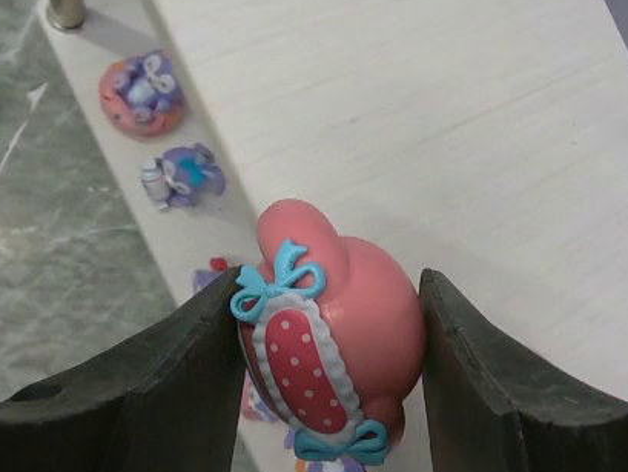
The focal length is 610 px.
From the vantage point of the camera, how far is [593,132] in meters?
0.257

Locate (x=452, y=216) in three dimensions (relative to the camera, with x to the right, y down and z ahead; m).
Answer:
(0.053, -0.008, 0.227)

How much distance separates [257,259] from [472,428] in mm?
420

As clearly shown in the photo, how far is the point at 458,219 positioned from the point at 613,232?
3.10 inches

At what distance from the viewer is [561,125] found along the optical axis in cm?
25.2

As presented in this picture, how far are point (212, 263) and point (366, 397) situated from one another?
13.86 inches

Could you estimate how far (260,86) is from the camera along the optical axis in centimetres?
20.9

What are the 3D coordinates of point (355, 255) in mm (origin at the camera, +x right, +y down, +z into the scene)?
(9, 4, 131)

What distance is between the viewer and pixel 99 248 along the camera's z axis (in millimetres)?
516

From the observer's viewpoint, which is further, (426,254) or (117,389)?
(426,254)

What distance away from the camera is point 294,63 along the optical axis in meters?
0.214

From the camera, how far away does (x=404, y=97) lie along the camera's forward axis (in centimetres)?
22.7

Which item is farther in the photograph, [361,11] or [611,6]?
[611,6]

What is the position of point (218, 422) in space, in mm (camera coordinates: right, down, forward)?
(-18, 34, 115)

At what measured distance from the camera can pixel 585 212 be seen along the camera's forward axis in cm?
24.9

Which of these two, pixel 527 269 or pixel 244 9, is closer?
pixel 244 9

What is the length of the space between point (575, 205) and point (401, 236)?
0.277 ft

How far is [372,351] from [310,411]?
0.017 meters

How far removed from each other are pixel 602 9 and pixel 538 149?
0.086m

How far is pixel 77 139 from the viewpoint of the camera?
0.522 metres

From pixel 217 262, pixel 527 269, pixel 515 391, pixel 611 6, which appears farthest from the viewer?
pixel 611 6

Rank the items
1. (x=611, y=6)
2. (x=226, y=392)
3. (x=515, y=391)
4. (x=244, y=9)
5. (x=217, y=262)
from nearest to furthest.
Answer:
(x=515, y=391)
(x=226, y=392)
(x=244, y=9)
(x=217, y=262)
(x=611, y=6)

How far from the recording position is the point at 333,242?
12.9cm
